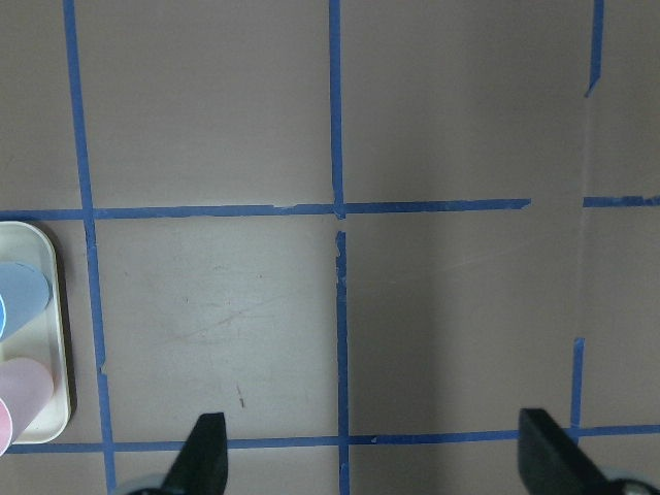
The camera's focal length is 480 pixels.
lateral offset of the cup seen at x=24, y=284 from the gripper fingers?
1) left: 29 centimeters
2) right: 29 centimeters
1
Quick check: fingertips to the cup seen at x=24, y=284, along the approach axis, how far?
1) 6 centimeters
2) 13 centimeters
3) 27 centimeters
3
